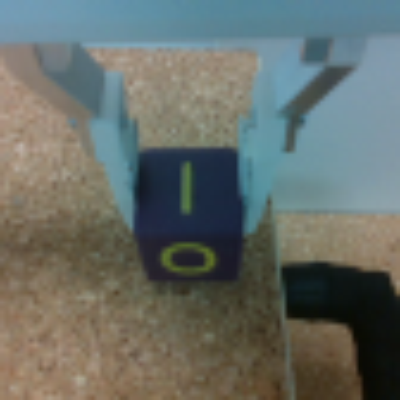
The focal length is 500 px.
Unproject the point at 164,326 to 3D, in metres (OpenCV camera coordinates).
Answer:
(-0.015, 0.047, 0.186)

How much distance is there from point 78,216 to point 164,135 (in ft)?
0.20

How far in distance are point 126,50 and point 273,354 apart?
19.4 cm

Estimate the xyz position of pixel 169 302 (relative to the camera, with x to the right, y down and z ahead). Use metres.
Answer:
(-0.014, 0.039, 0.193)

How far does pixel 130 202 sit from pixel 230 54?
0.15 metres

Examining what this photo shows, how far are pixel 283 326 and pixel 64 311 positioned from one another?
0.08 m

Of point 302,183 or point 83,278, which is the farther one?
point 302,183

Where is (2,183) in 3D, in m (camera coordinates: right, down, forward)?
(-0.092, -0.008, 0.229)

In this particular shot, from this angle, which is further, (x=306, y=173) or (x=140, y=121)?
(x=306, y=173)

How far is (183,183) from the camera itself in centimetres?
18.3

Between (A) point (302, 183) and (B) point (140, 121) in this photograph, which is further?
(A) point (302, 183)

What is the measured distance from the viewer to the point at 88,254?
205 mm

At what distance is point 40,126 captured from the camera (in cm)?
25.2

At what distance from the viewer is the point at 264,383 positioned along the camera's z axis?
0.17m

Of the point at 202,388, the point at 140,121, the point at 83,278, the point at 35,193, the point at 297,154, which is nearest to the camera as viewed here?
the point at 202,388

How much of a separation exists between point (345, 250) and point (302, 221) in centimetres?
4.8

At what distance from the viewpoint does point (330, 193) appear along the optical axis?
1.553 feet

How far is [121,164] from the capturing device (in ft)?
0.52

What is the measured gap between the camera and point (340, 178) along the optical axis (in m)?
0.46

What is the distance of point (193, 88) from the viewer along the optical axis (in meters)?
0.27

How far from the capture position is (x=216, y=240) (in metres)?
0.18

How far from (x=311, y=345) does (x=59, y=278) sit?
0.27 meters

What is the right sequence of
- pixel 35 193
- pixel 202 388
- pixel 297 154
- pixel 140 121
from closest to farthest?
pixel 202 388 < pixel 35 193 < pixel 140 121 < pixel 297 154
